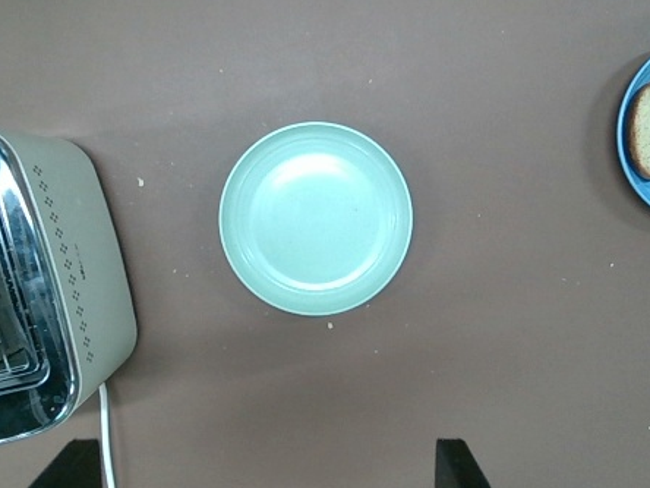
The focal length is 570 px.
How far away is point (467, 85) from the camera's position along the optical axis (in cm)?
59.8

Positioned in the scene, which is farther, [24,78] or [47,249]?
[24,78]

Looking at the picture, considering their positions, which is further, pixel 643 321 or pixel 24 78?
pixel 643 321

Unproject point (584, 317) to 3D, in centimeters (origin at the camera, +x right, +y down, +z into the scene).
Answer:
(28.5, 8.0, 63.0)

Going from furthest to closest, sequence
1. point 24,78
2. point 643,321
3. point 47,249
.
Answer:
1. point 643,321
2. point 24,78
3. point 47,249

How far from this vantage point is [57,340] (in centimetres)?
43.1

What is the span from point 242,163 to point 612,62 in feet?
1.326

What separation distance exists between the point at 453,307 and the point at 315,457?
0.744 ft

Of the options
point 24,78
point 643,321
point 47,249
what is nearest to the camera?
point 47,249

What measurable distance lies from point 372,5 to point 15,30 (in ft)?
1.223

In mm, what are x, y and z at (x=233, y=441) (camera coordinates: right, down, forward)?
(-102, 220, 629)

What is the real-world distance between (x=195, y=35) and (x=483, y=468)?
0.566 m

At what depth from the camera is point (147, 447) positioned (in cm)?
62.6

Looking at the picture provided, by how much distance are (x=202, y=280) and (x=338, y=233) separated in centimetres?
15.5

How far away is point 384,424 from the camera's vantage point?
2.078 ft

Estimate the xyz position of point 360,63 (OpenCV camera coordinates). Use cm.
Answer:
(3.7, -18.8, 59.1)

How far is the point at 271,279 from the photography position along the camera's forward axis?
0.600 m

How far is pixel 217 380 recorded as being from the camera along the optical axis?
24.44 inches

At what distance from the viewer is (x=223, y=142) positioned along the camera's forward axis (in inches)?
23.39

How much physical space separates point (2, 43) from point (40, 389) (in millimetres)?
370

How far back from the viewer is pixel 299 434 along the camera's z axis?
63.1 centimetres

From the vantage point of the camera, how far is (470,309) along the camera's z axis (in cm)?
62.4
